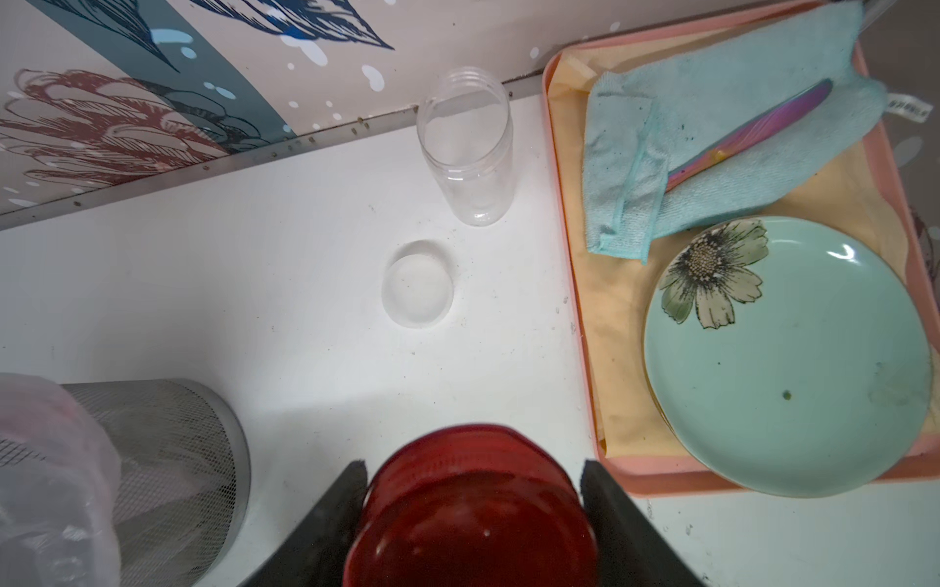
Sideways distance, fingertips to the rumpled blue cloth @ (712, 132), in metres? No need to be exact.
0.21 m to the right
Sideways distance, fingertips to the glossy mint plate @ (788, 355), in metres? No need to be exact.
0.25 m to the right
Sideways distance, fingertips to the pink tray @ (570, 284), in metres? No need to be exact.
0.09 m to the right
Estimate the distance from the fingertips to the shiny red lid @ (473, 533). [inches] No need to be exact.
About 1 in
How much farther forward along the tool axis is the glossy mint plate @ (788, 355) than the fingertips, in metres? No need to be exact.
About 0.15 m
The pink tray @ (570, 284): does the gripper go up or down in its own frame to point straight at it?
Down
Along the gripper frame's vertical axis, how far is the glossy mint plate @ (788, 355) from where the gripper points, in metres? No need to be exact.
0.07 m down
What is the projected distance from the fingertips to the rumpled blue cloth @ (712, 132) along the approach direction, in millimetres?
About 260 mm
